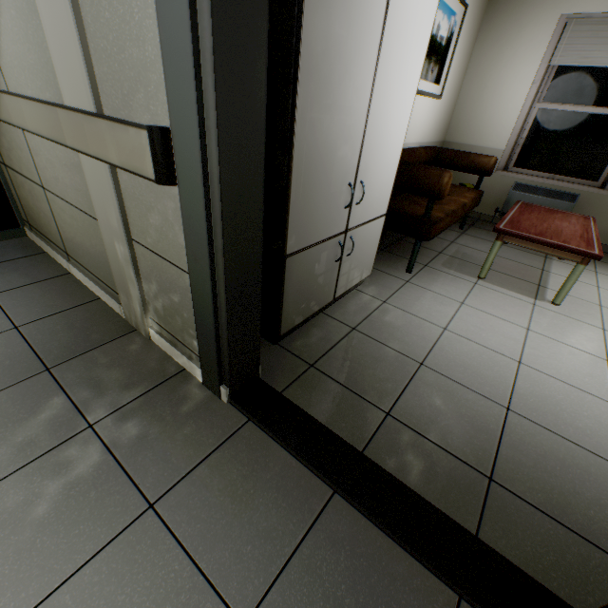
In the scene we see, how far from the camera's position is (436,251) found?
11.7 ft

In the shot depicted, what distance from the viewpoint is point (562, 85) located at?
3908 millimetres

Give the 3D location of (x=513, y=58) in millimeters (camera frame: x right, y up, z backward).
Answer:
(2733, 3204, -3967)

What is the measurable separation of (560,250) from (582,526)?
213 cm

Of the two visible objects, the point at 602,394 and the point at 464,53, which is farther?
the point at 464,53

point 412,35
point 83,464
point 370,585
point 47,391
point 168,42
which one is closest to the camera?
point 168,42

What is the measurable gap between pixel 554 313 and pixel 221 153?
9.83ft

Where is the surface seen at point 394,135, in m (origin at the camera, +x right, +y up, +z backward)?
(0.58, 1.08, -1.95)

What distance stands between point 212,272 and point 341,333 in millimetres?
1172

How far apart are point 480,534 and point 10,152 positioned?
3.60 meters

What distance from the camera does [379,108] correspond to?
1681 millimetres

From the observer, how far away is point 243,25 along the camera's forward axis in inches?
32.0

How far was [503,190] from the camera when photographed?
457cm

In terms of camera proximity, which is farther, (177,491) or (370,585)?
(177,491)

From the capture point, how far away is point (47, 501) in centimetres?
112

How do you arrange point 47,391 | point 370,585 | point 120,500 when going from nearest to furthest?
point 370,585
point 120,500
point 47,391

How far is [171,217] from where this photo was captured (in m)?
1.22

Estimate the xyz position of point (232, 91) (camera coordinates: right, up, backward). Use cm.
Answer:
(-20, 60, -87)

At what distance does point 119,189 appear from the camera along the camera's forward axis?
1.39 m

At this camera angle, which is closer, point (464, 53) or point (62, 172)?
point (62, 172)

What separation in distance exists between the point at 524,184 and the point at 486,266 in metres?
2.39

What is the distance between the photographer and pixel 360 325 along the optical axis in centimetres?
221

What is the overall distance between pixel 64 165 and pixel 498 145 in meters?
5.18
